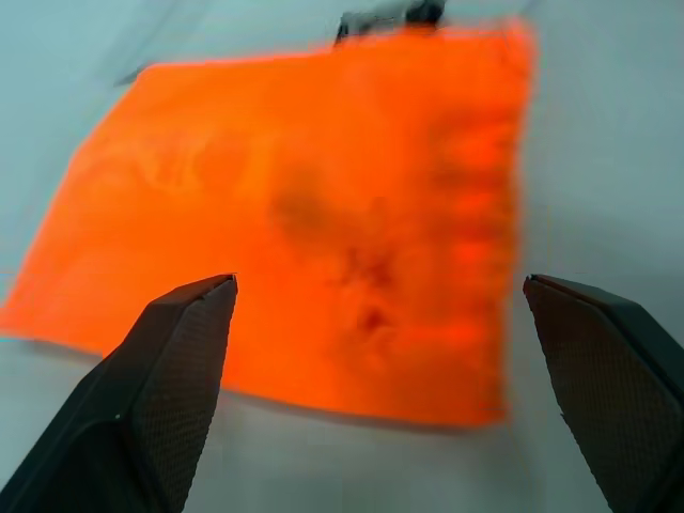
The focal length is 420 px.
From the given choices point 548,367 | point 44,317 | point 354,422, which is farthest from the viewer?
point 44,317

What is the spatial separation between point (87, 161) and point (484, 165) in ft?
0.533

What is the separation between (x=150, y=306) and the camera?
76 mm

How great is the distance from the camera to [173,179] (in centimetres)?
15.8

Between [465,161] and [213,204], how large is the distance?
0.086 m

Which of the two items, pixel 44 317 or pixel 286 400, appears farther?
pixel 44 317

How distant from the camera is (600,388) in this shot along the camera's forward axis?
73mm

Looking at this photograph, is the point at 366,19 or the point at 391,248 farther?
the point at 366,19

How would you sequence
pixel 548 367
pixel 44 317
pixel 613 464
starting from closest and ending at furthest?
1. pixel 613 464
2. pixel 548 367
3. pixel 44 317

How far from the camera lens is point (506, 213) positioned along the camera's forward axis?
128 millimetres

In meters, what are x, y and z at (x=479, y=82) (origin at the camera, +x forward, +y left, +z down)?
(0.140, -0.046, -0.059)

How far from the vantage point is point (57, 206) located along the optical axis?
0.578 ft

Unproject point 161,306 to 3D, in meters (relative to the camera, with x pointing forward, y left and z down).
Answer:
(0.075, 0.032, 0.009)

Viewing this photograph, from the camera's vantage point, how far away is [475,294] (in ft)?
0.382

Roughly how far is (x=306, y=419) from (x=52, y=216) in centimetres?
14.0

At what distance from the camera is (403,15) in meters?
0.185

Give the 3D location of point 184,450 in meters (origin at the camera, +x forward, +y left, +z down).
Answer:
(0.070, 0.026, 0.032)

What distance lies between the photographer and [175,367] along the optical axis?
6.7 cm

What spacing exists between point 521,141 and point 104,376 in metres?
0.143

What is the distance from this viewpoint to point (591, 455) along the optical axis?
0.076 meters

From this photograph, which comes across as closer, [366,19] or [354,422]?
[354,422]
